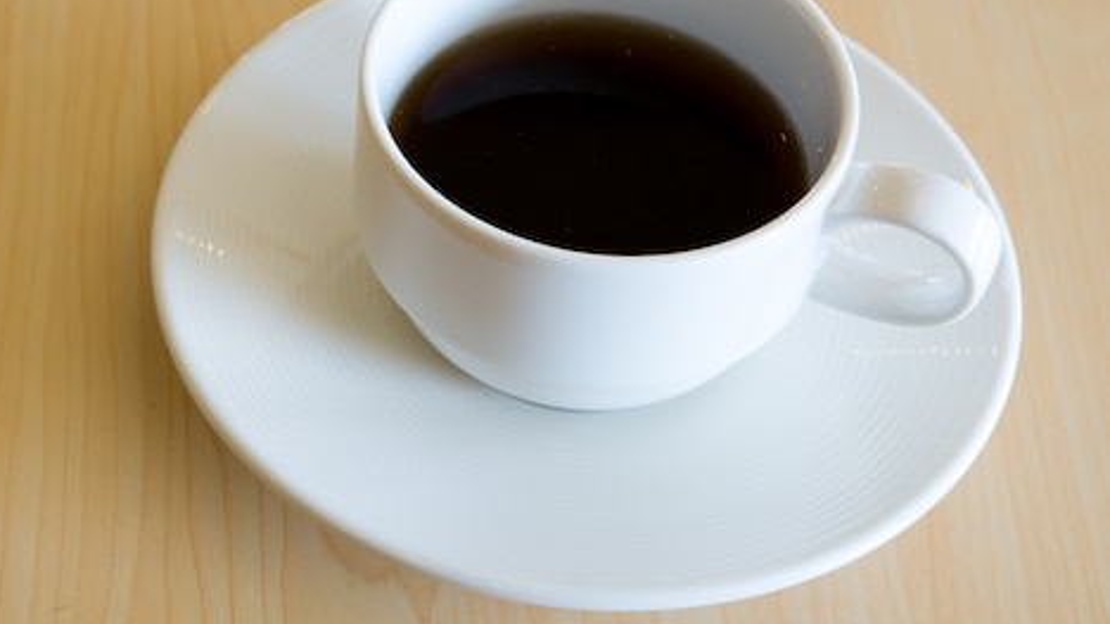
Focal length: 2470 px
Is the cup handle at [916, 217] less than 18 cm out from the lens? no
When you look at this photo, can you tell me which of the two, the spot at [22, 20] or the saucer rim at [563, 591], is positioned farther away from the camera that took it? the spot at [22, 20]
How far are the spot at [568, 131] and the cup rim at [587, 255] from each other? 5.9 cm
How far is the saucer rim at [563, 591] from the black coffee at [603, 134]? 9.3 cm
Quick check: how far is the white coffee cup at [643, 295] from the white saucer at [522, 463]? 4.0 cm
In this picture, how far from the camera is the white saucer at [522, 463]? 40.7 cm
how far away is the cup rim at [587, 255] from the camera in this shot 38.4 cm
